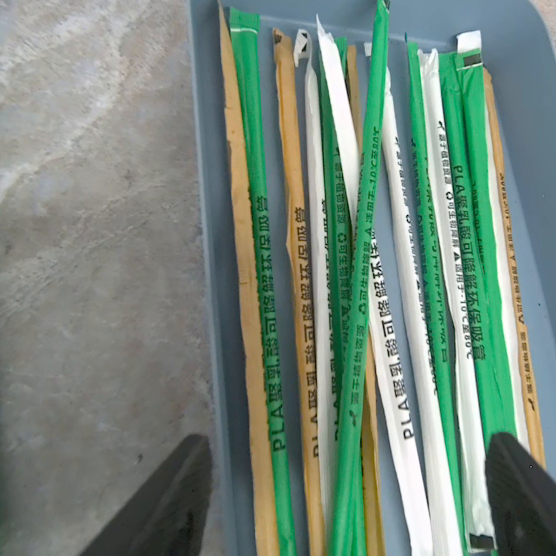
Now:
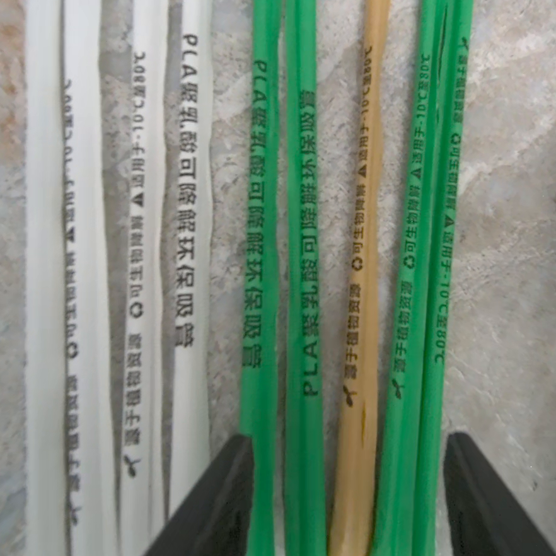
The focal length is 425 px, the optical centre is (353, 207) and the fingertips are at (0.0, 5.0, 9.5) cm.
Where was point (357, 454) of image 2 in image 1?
out of view
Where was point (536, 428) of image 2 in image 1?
[134, 403]
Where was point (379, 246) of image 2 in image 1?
out of view
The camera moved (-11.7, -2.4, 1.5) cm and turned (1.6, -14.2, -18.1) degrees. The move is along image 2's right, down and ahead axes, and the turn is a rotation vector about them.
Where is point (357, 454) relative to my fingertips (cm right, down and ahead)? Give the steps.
Match in image 1: out of view, so can't triangulate
Estimated depth ≈ 12.6 cm
Right of the camera ≈ 0.1 cm
Down from the camera ≈ 6.8 cm
From the fingertips = (right, down, depth) - fingertips = (0.1, 6.8, 12.6) - (0.0, 5.0, 9.5) = (0.1, 1.8, 3.1) cm
If I closed now, would that point be between the fingertips? no
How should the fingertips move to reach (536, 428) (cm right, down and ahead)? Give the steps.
Match in image 1: (134, 403)
Lens distortion: small
Without the rotation = (134, 403) rotated by (-1.6, 14.2, 18.1) degrees = (206, 341)
Parallax in x = 206 - 536 = -330 px
Pixels from centre = 206 - 353 = -147 px
Depth = (focal length · move right - pixels from centre · move ahead) / parallax = (425 · (-11.7) - (-147) · 1.5) / (-330) = (-4972.5 - (-220.5)) / (-330) = -4752 / (-330) = 14.4 cm
Right of the camera ≈ 6.2 cm
Down from the camera ≈ 7.0 cm
From the fingertips = (right, down, depth) - fingertips = (6.2, 7.0, 14.4) - (0.0, 5.0, 9.5) = (6.2, 2.0, 4.9) cm
If I closed now, would that point be between the fingertips? no
